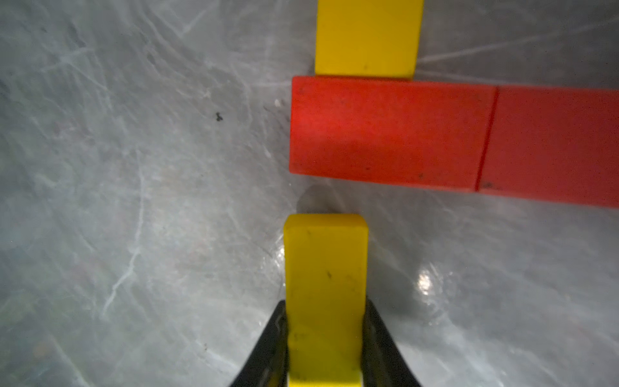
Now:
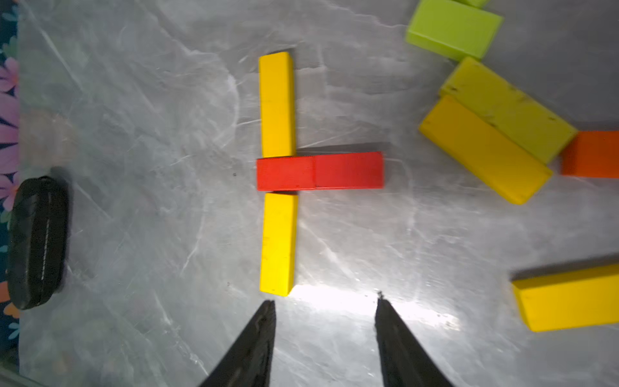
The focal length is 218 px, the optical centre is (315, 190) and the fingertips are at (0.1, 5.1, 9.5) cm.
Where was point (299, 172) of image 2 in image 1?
[433, 135]
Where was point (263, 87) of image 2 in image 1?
out of view
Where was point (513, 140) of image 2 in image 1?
out of view
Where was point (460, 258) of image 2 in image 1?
out of view
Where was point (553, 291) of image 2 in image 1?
out of view
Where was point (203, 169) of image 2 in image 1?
[132, 92]
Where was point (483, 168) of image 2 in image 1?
out of view
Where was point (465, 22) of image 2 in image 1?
out of view
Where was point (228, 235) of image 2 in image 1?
[203, 256]
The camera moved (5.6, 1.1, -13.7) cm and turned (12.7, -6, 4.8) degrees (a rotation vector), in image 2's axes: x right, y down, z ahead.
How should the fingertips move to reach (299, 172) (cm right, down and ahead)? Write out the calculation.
Match in image 1: (433, 135)
Lens distortion: small
Corrected for the turn = (433, 135) rotated by (-12.7, 6, -4.8) degrees = (456, 172)
Shift in x = 456 - 299 = 157 px
Pixels from centre = 456 - 315 = 141 px
Depth = (focal length * move right - pixels from centre * move ahead) / shift = (218 * 5.6 - 141 * (-13.7)) / 157 = (1220.8 - (-1931.7)) / 157 = 3152.5 / 157 = 20.1 cm
Right of the camera: about -1.5 cm
Down from the camera: about -1.5 cm
From the fingertips = (right, down, depth) - fingertips = (-1.5, -1.5, 20.1) - (0.1, 5.1, 9.5) = (-1.6, -6.6, 10.6) cm
If I closed now, would that point be between the fingertips? no
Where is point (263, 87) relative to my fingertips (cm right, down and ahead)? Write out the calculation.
Match in image 1: out of view, so can't triangulate
Estimated depth: about 20.7 cm
Right of the camera: about -4.9 cm
Down from the camera: about -9.1 cm
From the fingertips = (right, down, depth) - fingertips = (-4.9, -9.1, 20.7) - (0.1, 5.1, 9.5) = (-5.0, -14.2, 11.2) cm
If I closed now, would that point be between the fingertips? no
